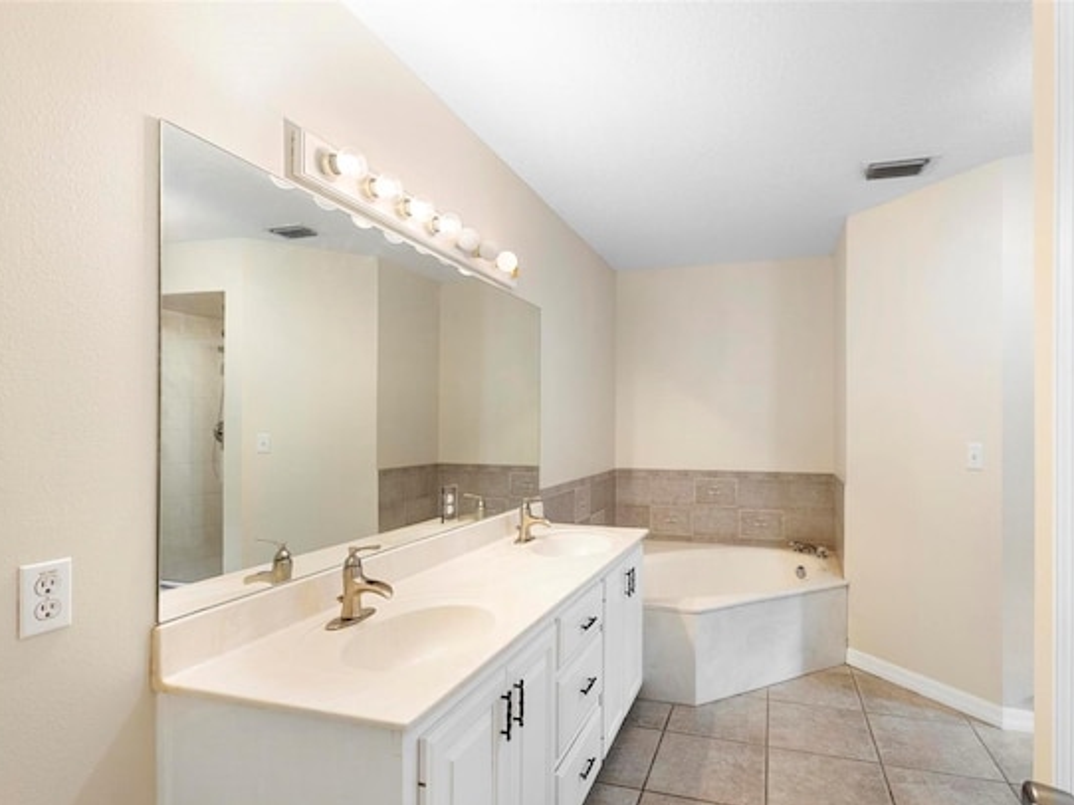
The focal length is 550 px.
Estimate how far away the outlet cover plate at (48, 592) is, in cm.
89.9
